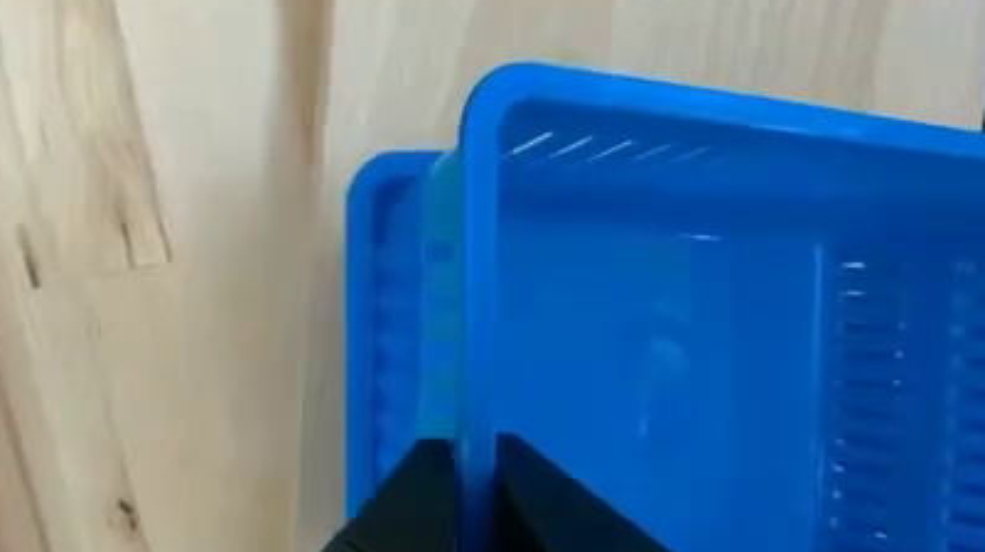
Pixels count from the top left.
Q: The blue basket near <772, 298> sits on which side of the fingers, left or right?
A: Right
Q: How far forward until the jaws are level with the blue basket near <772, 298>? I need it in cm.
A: About 10.1 cm
